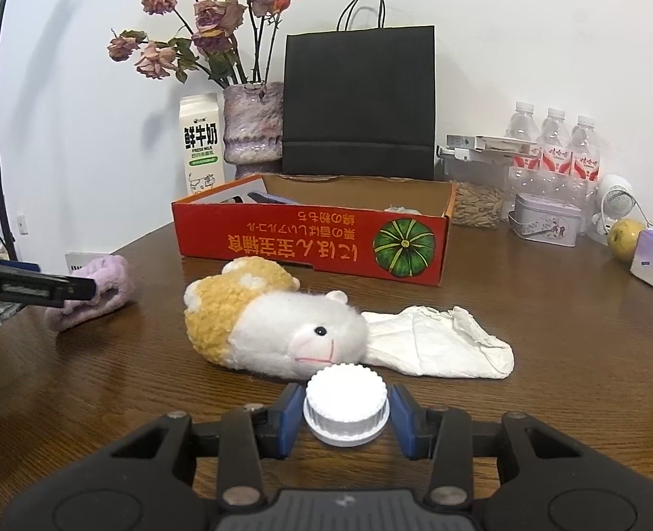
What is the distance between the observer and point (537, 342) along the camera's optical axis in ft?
0.783

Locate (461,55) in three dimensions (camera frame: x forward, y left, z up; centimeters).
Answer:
(52.7, -23.4, 39.3)

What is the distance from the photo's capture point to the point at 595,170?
0.472 meters

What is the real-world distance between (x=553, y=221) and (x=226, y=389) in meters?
0.504

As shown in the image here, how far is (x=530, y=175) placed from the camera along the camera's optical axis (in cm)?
51.9

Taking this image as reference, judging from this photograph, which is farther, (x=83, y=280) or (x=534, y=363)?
(x=83, y=280)

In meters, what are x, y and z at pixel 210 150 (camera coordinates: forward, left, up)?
(0.579, 0.205, 0.208)

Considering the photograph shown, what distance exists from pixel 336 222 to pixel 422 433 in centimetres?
26.8

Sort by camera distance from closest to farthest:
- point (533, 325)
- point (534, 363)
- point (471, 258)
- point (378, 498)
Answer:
1. point (378, 498)
2. point (534, 363)
3. point (533, 325)
4. point (471, 258)

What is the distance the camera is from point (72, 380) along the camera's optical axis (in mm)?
209

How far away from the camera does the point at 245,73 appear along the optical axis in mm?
594

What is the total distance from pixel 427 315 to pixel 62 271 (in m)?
1.399

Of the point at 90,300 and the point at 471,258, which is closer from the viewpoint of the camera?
the point at 90,300

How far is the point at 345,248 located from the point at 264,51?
53.7 centimetres

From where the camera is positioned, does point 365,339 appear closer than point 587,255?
Yes

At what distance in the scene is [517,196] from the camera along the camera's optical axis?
50.6cm

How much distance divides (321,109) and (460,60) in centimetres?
27.5

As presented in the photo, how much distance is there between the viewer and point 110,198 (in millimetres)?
887

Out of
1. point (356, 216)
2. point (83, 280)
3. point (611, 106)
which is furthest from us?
point (611, 106)

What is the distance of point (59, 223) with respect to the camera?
100.8cm

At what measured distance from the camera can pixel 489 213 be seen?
0.516 meters

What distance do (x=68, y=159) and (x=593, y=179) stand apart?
1.384 meters

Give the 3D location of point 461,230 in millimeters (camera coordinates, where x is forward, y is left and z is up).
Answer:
(508, -204, 56)
